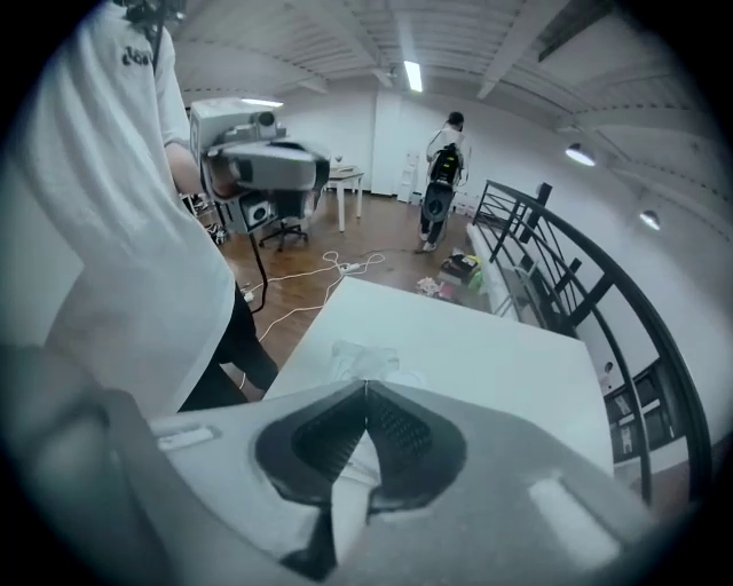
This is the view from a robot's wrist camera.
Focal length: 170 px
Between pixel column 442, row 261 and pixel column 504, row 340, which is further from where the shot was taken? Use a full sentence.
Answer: Of the pair pixel column 504, row 340 and pixel column 442, row 261, the one farther out is pixel column 442, row 261.
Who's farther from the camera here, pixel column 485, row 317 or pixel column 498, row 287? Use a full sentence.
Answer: Of pixel column 485, row 317 and pixel column 498, row 287, the more distant from the viewpoint is pixel column 498, row 287.
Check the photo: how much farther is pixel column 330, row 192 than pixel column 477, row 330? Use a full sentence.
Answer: Pixel column 330, row 192 sits deeper in the scene than pixel column 477, row 330, by 143.5 inches.
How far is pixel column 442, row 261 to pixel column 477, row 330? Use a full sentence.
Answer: The straight-line distance between pixel column 442, row 261 and pixel column 477, row 330 is 75.4 inches.
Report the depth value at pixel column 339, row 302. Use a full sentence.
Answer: Looking through the camera, pixel column 339, row 302 is about 15.9 inches away.
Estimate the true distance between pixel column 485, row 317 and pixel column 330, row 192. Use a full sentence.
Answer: Measured point to point, pixel column 485, row 317 and pixel column 330, row 192 are 183.5 inches apart.
